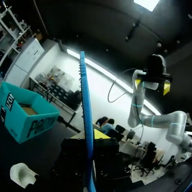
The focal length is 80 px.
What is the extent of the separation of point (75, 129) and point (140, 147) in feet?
9.850

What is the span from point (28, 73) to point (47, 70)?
3.080 feet

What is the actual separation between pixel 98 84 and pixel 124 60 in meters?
1.389

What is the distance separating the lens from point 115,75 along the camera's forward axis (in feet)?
9.443

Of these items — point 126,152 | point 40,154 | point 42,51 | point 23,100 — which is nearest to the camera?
point 40,154

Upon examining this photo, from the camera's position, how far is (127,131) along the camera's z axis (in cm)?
308.4

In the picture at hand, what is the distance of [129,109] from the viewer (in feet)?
10.897

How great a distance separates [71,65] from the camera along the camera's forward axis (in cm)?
335.2

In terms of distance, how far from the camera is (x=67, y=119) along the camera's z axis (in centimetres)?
297.2

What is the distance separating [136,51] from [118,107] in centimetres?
219.3

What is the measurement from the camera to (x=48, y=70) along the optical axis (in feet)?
10.557

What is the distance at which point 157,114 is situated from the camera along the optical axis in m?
3.057

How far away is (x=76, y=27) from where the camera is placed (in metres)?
2.415

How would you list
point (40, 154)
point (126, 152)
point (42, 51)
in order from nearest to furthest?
point (40, 154) → point (42, 51) → point (126, 152)

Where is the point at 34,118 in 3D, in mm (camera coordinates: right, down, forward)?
(-251, 90, 268)

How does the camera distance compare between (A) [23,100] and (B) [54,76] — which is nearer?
(A) [23,100]

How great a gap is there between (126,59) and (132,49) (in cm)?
60.5

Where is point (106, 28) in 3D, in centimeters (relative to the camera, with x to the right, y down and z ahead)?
(36.2, -208.0, 198.3)

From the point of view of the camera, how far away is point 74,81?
3.221 metres

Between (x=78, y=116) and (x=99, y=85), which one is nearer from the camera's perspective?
(x=78, y=116)

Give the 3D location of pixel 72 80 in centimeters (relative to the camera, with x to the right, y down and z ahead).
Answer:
(-93.3, -61.2, 320.7)

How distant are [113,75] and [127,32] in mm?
1576
